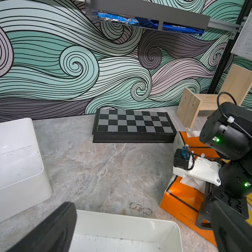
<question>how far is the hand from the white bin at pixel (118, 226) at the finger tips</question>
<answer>About 21.4cm straight-line.</answer>
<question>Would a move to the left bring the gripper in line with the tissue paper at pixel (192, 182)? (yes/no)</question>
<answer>No.</answer>
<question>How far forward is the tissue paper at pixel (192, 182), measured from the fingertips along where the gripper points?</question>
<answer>16.5cm ahead.</answer>
